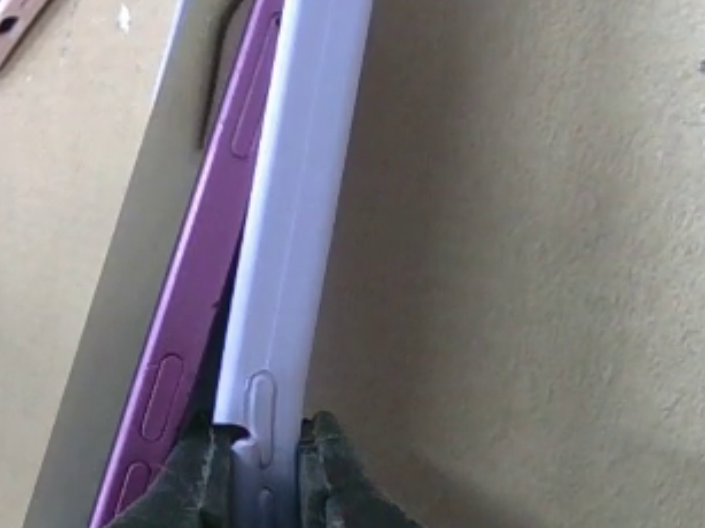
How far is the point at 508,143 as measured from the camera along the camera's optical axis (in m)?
0.163

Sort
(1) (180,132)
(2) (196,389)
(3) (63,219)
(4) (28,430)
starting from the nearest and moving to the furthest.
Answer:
(2) (196,389) < (1) (180,132) < (3) (63,219) < (4) (28,430)

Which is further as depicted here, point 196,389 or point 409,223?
point 409,223

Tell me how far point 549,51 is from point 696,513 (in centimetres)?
7.2

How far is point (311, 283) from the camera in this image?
128 mm

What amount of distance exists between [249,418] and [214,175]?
40mm

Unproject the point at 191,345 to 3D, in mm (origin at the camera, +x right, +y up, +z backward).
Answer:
(-23, -12, -143)

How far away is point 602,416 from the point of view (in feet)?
0.498

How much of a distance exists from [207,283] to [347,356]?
54mm

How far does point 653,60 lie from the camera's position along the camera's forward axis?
0.476 feet

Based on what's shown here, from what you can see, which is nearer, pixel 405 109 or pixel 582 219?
pixel 582 219

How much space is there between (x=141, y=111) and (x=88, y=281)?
0.050m

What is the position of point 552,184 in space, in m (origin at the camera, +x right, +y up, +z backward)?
(0.030, 0.012, -0.158)

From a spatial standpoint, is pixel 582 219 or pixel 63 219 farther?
pixel 63 219

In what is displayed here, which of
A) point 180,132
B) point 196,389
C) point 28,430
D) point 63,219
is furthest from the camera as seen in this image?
point 28,430

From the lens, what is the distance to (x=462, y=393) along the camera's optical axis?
6.73 inches

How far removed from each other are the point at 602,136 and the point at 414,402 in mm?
58

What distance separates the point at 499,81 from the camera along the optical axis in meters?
0.165

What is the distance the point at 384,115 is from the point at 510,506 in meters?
0.072

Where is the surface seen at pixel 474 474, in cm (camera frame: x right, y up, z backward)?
(2.0, -3.6, -17.0)

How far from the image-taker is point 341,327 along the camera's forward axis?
0.631 feet

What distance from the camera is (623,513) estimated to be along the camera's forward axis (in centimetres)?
14.9

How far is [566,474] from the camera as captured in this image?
15.6cm
